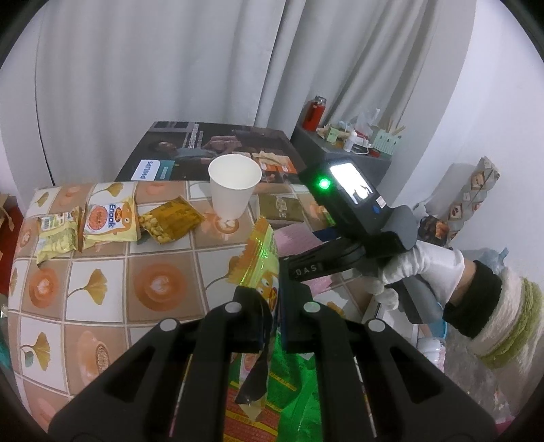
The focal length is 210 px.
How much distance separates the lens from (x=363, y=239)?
146mm

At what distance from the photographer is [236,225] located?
330mm

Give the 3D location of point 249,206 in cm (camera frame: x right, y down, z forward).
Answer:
(-4.1, -1.8, 35.9)

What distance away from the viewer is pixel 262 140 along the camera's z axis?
0.734 meters

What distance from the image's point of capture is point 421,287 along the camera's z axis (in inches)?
5.74

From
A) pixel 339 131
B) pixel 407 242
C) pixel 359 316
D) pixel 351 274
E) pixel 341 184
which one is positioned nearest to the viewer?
pixel 407 242

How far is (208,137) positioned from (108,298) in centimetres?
60.7

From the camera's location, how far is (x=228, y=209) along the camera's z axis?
0.307m

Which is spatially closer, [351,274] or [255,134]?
[351,274]

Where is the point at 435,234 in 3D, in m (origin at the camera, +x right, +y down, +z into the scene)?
(1.077, 0.116, 1.072)

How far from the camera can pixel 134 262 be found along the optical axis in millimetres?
231

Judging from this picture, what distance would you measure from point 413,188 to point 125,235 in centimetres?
158.7

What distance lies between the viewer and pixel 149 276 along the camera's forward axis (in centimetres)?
22.6

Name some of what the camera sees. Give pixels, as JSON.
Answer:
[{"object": "orange snack wrapper", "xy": [261, 258]}]

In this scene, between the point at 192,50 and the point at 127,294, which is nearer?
the point at 127,294

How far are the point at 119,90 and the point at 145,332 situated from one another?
0.964 meters

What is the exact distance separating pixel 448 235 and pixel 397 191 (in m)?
0.567

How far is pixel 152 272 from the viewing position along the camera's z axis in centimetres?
23.1
